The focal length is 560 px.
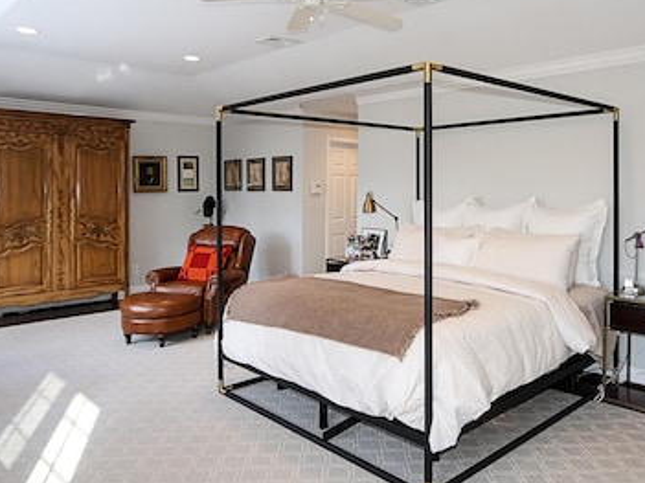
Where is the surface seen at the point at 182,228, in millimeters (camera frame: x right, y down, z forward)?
(-1953, -209, 8463)

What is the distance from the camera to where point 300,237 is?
756cm

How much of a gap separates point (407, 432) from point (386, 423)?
14 cm

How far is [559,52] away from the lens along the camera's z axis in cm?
412

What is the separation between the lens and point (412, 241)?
15.3 ft

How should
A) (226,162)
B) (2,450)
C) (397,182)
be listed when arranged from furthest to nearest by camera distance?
(226,162) → (397,182) → (2,450)

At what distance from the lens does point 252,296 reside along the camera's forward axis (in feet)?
12.9

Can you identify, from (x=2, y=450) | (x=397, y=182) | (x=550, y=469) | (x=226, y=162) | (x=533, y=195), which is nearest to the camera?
(x=550, y=469)

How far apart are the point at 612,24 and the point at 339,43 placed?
2.22m

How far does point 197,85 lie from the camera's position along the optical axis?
21.4 ft

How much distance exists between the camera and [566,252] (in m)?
3.71

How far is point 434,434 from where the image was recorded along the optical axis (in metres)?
2.65

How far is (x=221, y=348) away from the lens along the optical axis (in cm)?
421

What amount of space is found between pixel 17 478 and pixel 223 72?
4.07 meters

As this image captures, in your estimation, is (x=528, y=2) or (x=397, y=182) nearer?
(x=528, y=2)

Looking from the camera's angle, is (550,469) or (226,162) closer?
(550,469)

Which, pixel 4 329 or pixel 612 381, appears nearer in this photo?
pixel 612 381

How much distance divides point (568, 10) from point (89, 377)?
4415 mm

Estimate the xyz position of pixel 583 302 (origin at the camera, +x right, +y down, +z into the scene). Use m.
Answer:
(1.78, 0.41, 3.66)

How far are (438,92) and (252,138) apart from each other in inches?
143

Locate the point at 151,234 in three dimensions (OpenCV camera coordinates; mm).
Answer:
(-2299, -127, 8187)

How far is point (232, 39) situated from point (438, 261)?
251 centimetres

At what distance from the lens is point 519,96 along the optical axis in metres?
4.63
